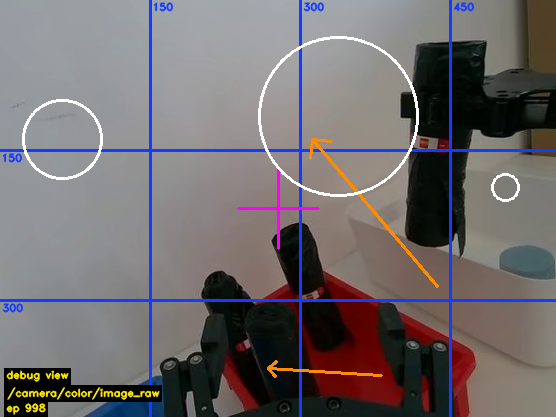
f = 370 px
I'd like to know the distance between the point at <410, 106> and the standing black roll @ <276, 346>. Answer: about 0.203 m
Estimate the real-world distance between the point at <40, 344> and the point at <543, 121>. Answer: about 0.554 m
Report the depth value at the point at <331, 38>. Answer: about 0.553 m
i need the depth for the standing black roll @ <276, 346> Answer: about 0.278 m
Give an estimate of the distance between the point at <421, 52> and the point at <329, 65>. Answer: about 0.321 m
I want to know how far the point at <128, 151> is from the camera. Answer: about 0.459 m
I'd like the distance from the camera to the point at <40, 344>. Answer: about 0.455 m
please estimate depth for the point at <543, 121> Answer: about 0.225 m
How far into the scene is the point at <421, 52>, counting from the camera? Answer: about 0.259 m
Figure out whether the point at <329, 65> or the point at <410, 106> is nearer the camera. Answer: the point at <410, 106>
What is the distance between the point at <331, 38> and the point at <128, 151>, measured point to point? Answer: about 0.338 m
